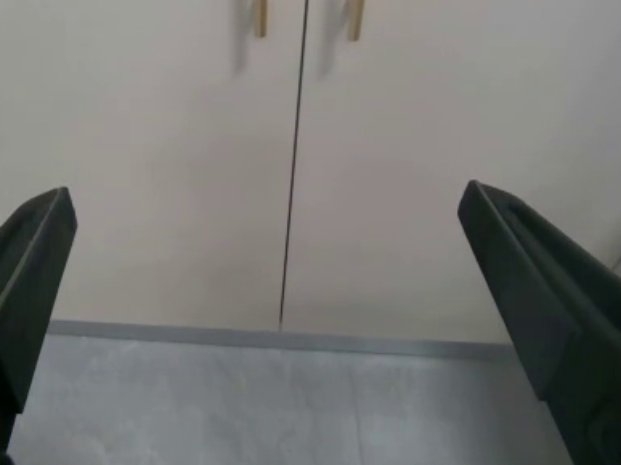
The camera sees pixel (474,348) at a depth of 83.8 cm.
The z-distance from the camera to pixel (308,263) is 64.6 cm.
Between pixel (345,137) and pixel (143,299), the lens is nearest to pixel (345,137).
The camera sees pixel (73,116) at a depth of 49.3 cm.
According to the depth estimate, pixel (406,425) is 77.1 cm from the camera.
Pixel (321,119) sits 51.2 cm from the camera.
